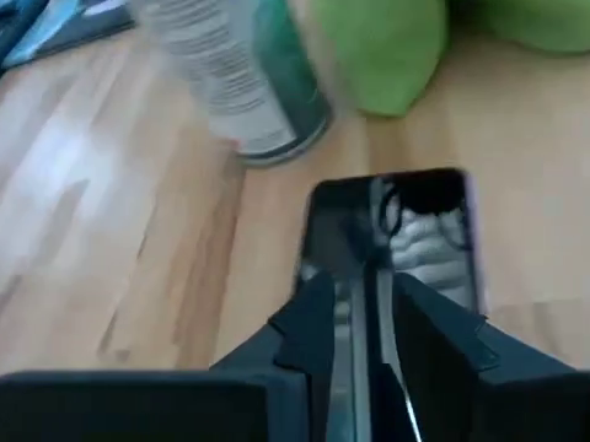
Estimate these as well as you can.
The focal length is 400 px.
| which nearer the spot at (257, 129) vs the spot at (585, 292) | spot at (585, 292) |
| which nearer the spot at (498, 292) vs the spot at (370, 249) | spot at (498, 292) |
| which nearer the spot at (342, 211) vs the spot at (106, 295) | spot at (342, 211) |
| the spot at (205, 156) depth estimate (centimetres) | 25 |
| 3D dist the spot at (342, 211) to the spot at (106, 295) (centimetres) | 13 |
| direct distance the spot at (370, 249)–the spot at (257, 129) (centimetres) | 9 |
